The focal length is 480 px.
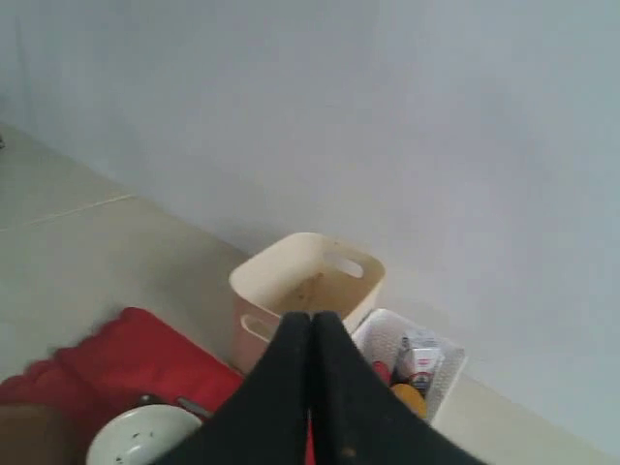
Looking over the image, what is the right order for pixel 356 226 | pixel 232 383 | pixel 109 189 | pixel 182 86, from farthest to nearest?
pixel 109 189 → pixel 182 86 → pixel 356 226 → pixel 232 383

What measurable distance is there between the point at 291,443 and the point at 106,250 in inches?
37.87

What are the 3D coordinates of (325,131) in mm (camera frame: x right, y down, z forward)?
(30, -138, 800)

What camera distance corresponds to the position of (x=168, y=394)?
0.647 metres

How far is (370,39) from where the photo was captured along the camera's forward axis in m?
0.698

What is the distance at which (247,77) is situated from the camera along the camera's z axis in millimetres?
862

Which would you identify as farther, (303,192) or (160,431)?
(303,192)

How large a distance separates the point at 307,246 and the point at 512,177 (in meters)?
0.358

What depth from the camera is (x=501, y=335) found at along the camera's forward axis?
72.5 cm

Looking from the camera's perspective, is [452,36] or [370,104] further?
[370,104]

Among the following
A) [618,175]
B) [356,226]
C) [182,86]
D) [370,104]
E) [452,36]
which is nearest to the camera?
[618,175]

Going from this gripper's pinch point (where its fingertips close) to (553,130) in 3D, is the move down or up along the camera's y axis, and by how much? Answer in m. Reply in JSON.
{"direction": "up", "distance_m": 0.134}

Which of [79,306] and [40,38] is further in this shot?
[40,38]

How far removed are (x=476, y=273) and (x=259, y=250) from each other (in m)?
0.451

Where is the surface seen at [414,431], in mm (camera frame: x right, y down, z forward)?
(15, 31, 69)

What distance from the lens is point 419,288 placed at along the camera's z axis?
790 mm

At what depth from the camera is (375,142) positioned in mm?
751

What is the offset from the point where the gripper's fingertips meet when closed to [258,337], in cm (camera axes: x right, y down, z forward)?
(-6.8, 13.8, 53.4)

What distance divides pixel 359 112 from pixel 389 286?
0.300 m

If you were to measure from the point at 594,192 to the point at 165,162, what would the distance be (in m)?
0.850

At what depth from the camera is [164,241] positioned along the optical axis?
39.49 inches

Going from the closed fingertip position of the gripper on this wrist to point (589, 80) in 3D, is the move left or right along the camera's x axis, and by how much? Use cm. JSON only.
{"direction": "right", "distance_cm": 32.3}

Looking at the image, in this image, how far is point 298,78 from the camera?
2.615ft

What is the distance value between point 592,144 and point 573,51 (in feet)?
0.363

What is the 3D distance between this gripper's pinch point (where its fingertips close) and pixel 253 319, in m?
0.558

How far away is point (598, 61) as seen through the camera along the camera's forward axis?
1.780 feet

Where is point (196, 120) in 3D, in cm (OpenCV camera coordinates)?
(-23.1, -19.1, 98.8)
